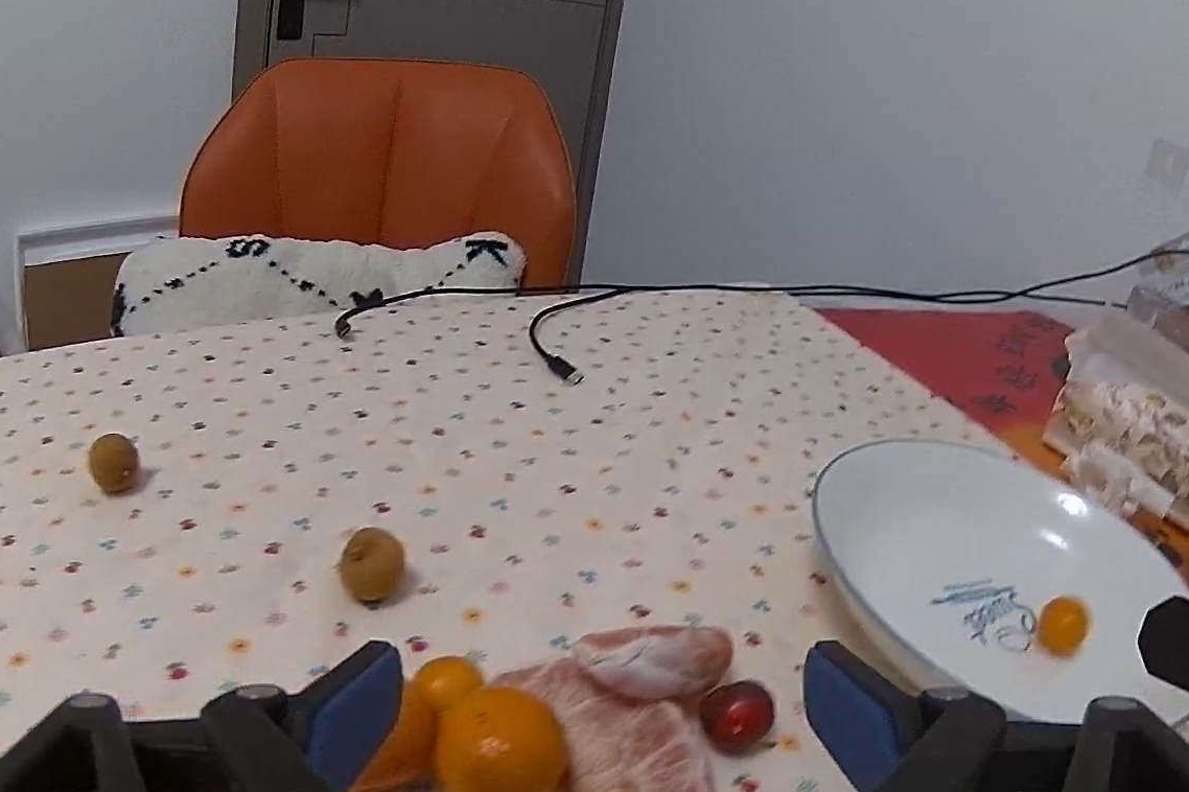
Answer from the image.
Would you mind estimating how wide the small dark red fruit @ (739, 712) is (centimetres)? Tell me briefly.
About 2.4 cm across.

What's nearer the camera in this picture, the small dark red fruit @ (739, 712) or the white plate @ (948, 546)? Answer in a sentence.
The small dark red fruit is in front.

